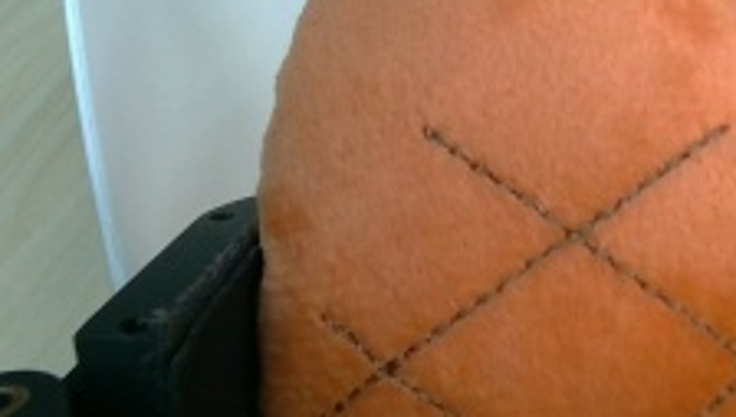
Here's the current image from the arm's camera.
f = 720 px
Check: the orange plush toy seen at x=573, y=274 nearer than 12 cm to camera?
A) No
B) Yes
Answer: B
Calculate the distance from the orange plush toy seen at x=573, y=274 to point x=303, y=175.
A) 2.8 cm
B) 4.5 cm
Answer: A
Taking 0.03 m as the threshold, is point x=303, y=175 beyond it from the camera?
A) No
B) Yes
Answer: B
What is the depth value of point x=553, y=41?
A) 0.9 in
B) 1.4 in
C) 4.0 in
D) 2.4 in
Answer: D
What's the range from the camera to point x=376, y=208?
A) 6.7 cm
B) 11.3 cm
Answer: A
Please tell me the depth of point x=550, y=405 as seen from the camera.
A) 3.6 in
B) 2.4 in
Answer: B
